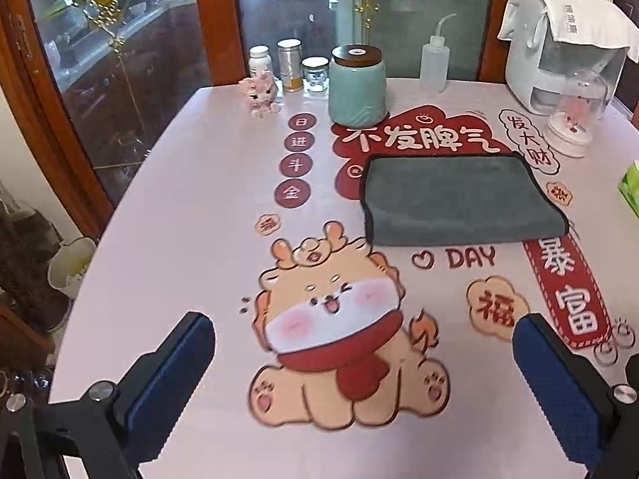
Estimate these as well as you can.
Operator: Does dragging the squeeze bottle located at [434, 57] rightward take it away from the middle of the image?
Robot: Yes
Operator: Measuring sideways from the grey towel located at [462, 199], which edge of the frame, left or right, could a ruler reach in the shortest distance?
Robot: Right
